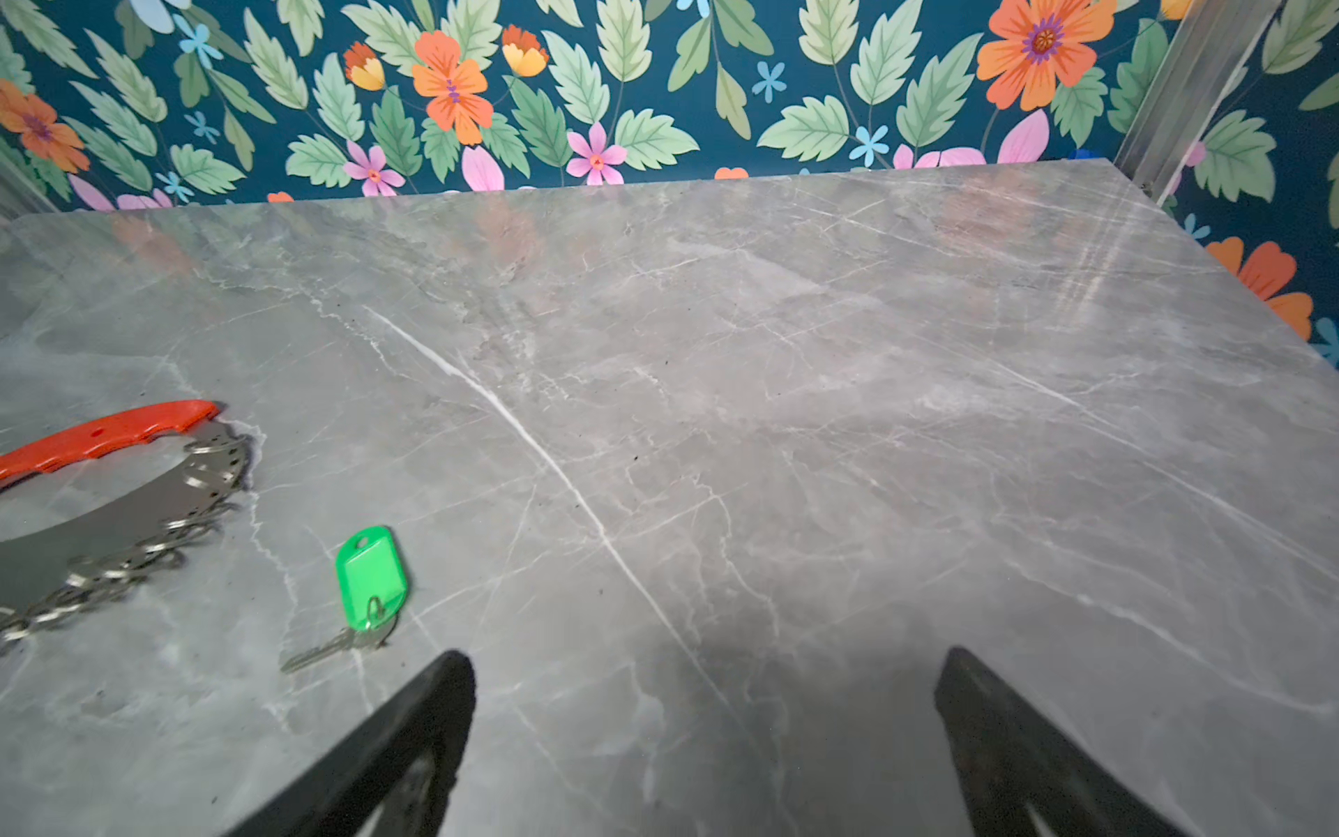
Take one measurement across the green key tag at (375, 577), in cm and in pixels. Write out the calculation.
Actual size ≈ 2.6 cm
Endpoints: (340, 585), (403, 571)
Apparent size = √((403 − 340)² + (585 − 571)²) = 65 px
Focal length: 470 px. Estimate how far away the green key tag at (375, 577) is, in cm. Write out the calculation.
Depth = focal length × actual size ÷ apparent size = 470 × 2.6 ÷ 65 = 18.8 cm
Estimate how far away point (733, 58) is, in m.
0.39
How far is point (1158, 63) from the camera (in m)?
0.35
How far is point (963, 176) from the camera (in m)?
0.37
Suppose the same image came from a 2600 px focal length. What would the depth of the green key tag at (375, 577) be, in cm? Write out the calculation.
Depth = focal length × actual size ÷ apparent size = 2600 × 2.6 ÷ 65 = 104.0 cm
